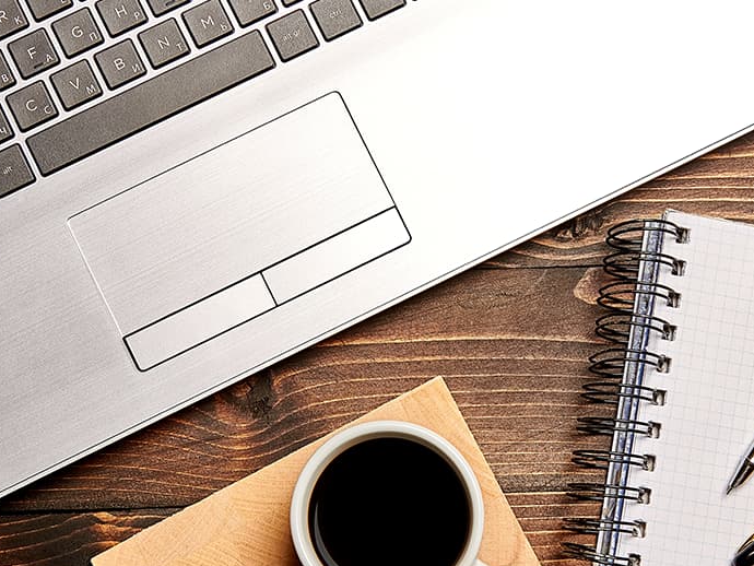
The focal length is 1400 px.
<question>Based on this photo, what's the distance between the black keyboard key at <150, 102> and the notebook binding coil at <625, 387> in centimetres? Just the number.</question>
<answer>22.8</answer>
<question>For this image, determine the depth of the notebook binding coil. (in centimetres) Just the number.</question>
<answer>59.6</answer>
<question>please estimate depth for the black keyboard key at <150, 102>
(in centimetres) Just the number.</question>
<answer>55.2</answer>
